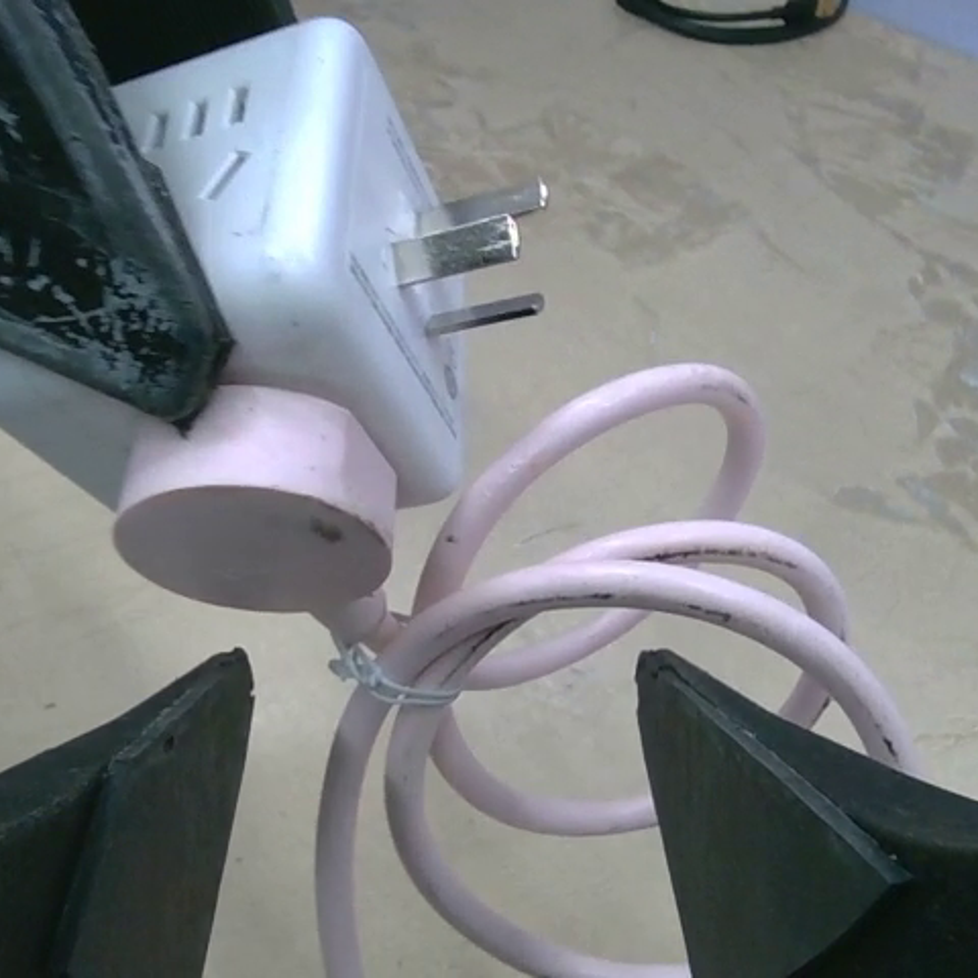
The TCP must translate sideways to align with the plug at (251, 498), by 0.9 inches to the left.
